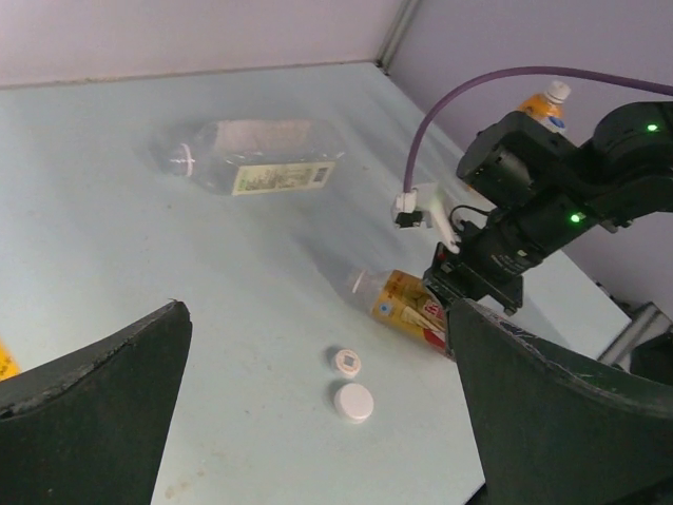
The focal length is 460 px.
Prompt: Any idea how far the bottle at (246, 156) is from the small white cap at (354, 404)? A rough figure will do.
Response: ~320 mm

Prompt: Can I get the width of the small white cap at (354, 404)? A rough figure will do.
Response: ~40 mm

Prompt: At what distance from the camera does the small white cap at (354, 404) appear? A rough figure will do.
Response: ~466 mm

